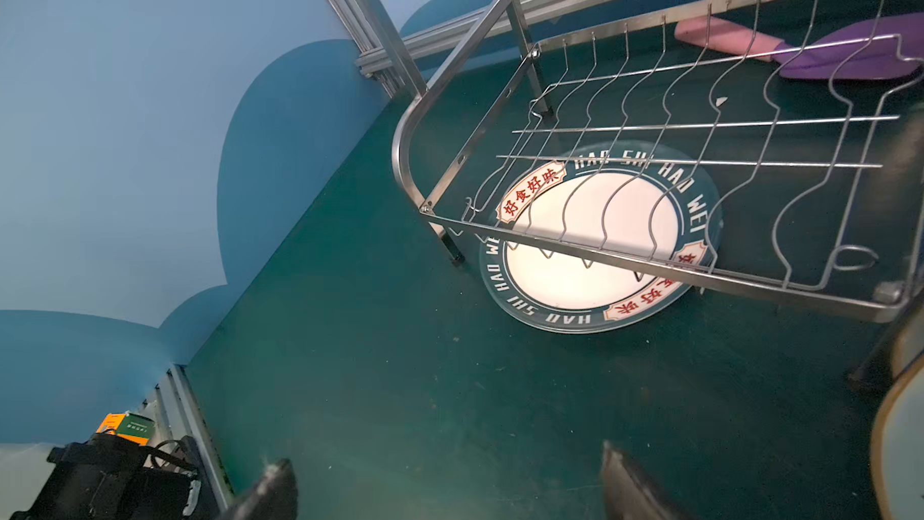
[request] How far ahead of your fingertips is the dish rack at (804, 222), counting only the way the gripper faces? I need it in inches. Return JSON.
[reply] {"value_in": 6.4}
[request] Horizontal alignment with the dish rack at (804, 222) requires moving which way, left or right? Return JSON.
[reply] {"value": "right"}
